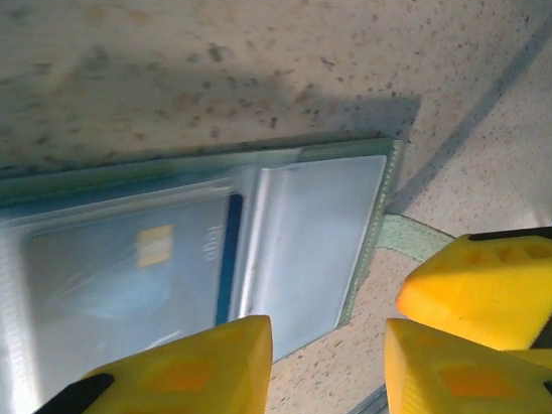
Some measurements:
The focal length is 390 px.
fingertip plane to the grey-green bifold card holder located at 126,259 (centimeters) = 1
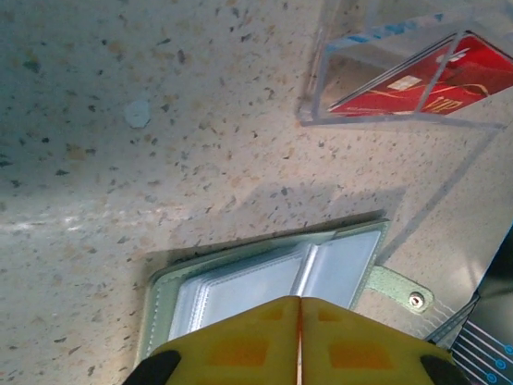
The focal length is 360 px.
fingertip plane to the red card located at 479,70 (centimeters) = 7
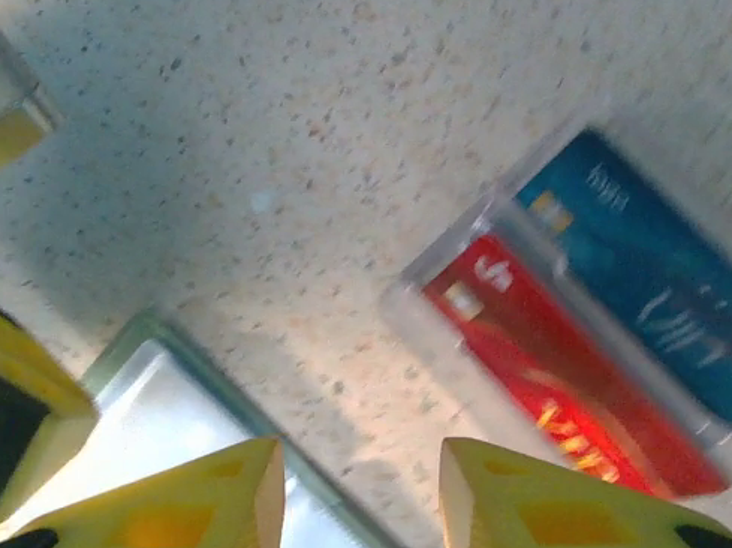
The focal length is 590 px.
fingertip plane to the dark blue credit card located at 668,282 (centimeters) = 6
